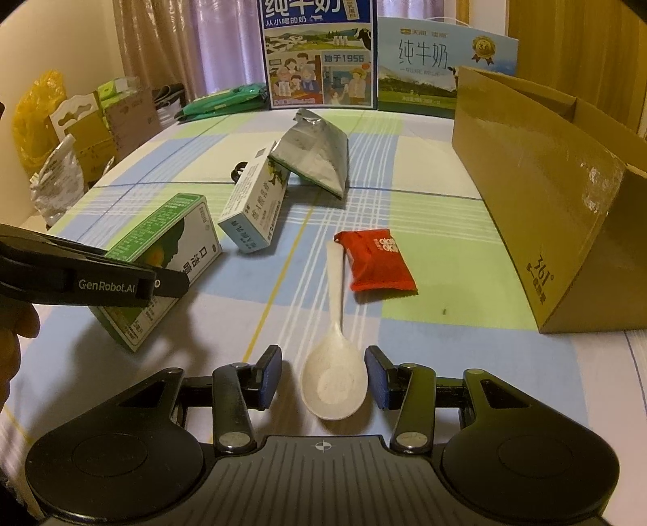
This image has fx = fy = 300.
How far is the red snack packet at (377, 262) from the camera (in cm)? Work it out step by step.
Physical size ≈ 3.8 cm
Opposite edges: (351, 271), (401, 254)
Apparent size = √((401 − 351)² + (271 − 254)²) = 53 px
Distance from the camera = focal length × physical size / apparent size = 300 × 3.8 / 53 = 21.5 cm
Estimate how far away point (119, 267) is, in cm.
11.5
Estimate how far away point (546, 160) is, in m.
0.153
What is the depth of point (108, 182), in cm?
40.3
